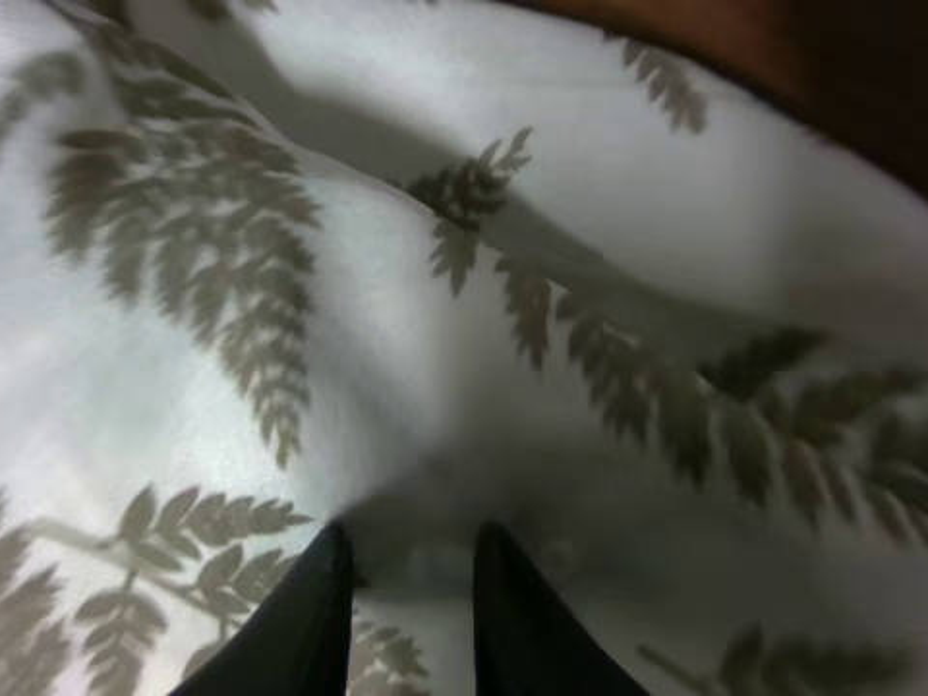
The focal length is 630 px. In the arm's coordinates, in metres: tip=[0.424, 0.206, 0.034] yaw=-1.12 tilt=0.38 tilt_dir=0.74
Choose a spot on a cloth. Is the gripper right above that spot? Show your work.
Cloth: pixel (273, 267)
Spot straight below the gripper: (410, 575)
Gap right in the image: about -0.021 m
Gap up in the image: about 0.047 m
Image right, in the arm's axes = (cos(yaw), sin(yaw)) = (cos(-1.12), sin(-1.12)) = (0.436, -0.900)
Image up, in the arm's axes = (-sin(yaw), cos(yaw)) = (0.900, 0.436)
Move = gap right * image right + gap up * image up = -0.021 * (0.436, -0.900) + 0.047 * (0.900, 0.436) = (0.033, 0.039) m
Goal = tip + move = (0.424, 0.206) + (0.033, 0.039) = (0.457, 0.245) m
Distance to move = sqrt(0.033^2 + 0.039^2) = 0.051 m
Lined up (within 0.02 m)? 0.051 >= 0.02, so no
